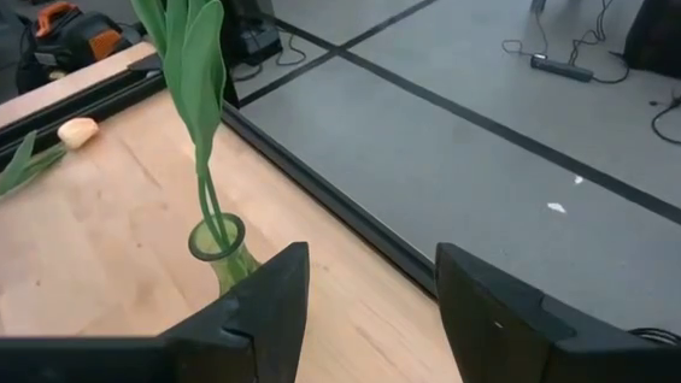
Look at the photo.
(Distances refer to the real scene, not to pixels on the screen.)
**Question:** From the spot at pixel (360, 252), how far is the spot at pixel (476, 23)?
**Answer:** 2.34 m.

**Question:** Let me know how far beyond the spot at pixel (589, 235) the spot at pixel (476, 23) sits along the viewing direction.
**Answer:** 0.98 m.

**Question:** How much distance separates the camera from the spot at pixel (360, 252)?
**Answer:** 0.37 m.

